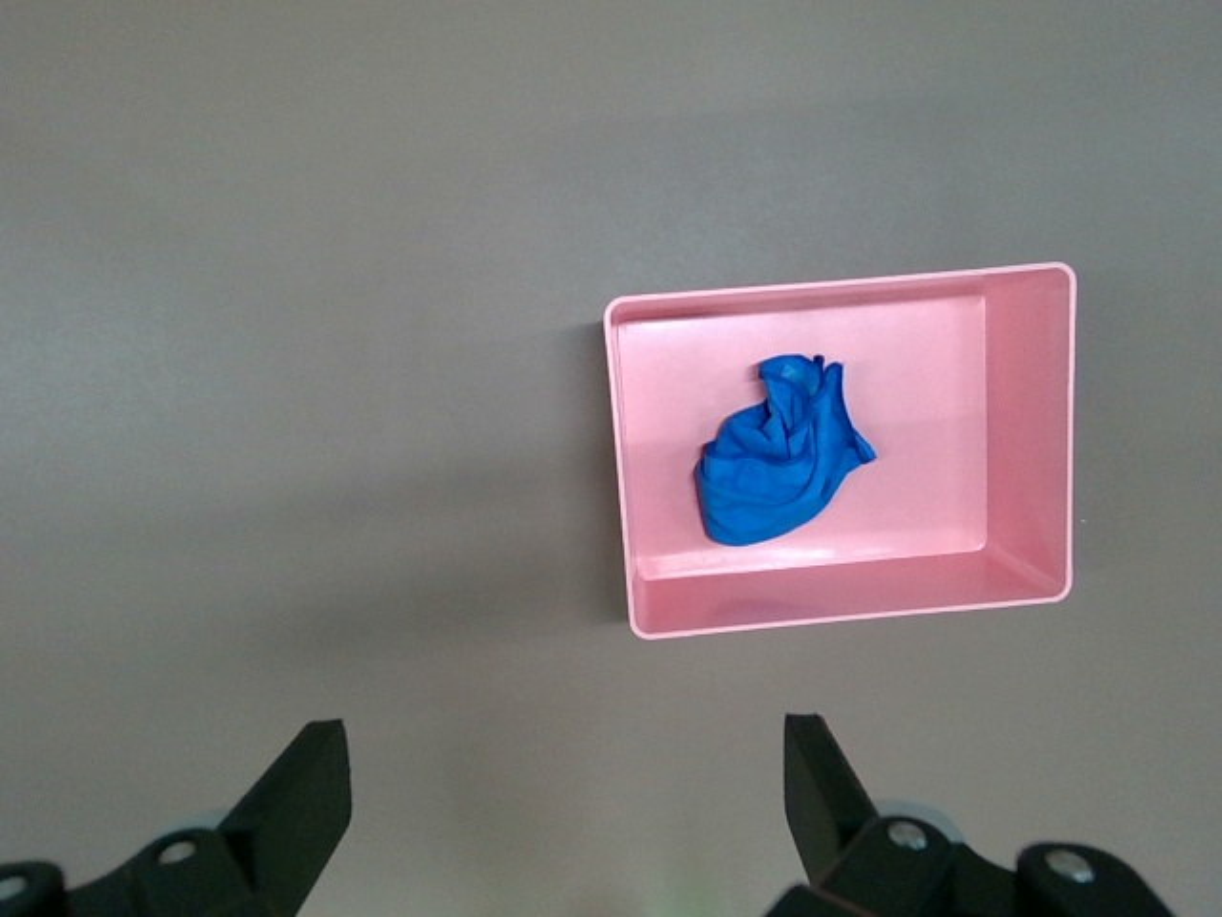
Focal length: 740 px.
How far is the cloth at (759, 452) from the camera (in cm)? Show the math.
Real size ≈ 12.8 cm
Edges: (696, 476), (848, 419)
Apparent size = √((848 − 696)² + (476 − 419)²) = 162 px
Distance = focal length × real size / apparent size = 740 × 12.8 / 162 = 58.5 cm
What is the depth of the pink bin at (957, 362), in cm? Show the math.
Real size ≈ 33.3 cm
Edges: (619, 468), (1071, 433)
Apparent size = √((1071 − 619)² + (468 − 433)²) = 453 px
Distance = focal length × real size / apparent size = 740 × 33.3 / 453 = 54.4 cm
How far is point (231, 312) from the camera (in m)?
0.583
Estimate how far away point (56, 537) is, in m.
0.612
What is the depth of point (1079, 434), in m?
0.610
